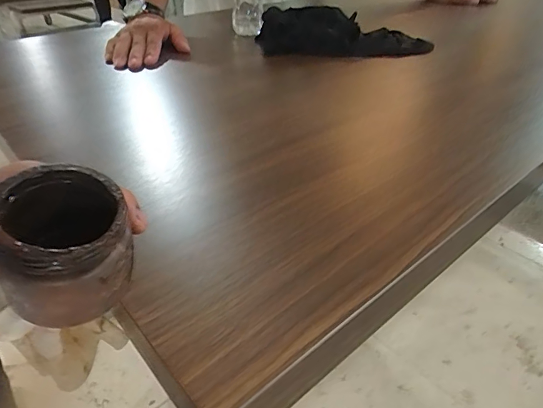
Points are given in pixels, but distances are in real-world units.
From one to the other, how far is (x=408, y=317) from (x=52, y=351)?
55.20 inches

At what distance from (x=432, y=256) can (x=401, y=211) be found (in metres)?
0.049

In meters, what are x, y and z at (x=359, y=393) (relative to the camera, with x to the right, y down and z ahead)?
(0.273, 0.587, 1.250)

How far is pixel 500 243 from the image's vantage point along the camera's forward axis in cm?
178.9

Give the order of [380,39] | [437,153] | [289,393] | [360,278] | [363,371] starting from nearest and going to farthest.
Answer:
[289,393], [360,278], [437,153], [380,39], [363,371]

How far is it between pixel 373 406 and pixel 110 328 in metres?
1.147

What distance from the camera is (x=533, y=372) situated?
4.341 feet

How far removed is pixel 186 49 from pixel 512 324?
4.794ft

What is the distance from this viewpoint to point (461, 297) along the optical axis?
152.8 centimetres

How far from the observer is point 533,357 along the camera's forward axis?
1376 mm

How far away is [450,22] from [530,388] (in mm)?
1126

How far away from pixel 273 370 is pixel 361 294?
0.074 meters

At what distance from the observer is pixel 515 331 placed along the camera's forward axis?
1.443 metres

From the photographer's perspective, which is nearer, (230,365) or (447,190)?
(230,365)

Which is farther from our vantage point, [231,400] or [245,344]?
[245,344]

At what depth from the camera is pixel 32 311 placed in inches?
6.67

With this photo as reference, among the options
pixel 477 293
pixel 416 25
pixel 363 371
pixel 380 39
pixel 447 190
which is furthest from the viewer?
pixel 477 293

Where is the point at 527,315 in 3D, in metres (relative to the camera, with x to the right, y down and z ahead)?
(0.946, 0.410, 1.497)

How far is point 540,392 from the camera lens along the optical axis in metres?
1.262

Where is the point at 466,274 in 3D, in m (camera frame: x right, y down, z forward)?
(0.773, 0.279, 1.604)

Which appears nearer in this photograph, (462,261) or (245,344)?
(245,344)

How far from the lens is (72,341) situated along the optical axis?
0.292 m

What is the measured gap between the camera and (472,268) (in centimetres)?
163.6
